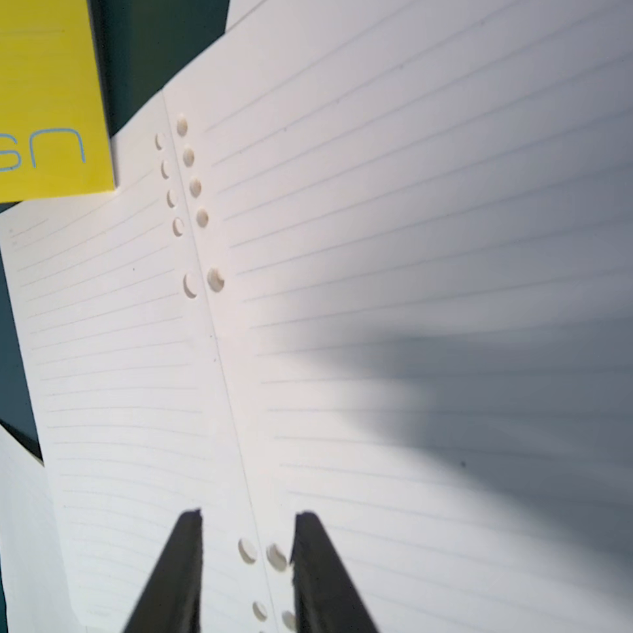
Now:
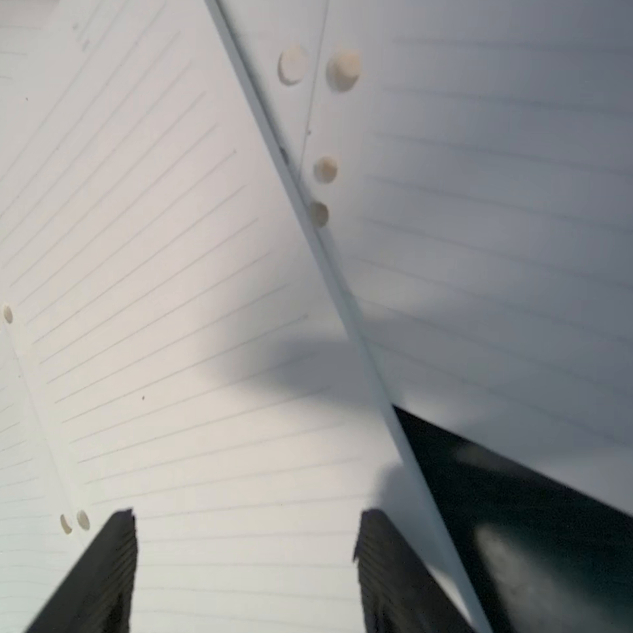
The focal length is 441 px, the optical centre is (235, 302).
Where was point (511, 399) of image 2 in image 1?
out of view
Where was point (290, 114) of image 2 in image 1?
out of view
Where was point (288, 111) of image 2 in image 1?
out of view
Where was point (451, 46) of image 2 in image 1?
out of view
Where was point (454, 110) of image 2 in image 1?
out of view
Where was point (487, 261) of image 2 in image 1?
out of view
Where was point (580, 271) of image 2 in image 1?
out of view
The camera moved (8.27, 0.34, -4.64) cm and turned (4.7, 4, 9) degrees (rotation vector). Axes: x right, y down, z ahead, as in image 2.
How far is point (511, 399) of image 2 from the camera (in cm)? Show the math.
Match in image 1: out of view, so can't triangulate
Estimated depth ≈ 8.7 cm
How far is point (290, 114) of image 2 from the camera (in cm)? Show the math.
Match in image 1: out of view, so can't triangulate
Estimated depth ≈ 10.1 cm
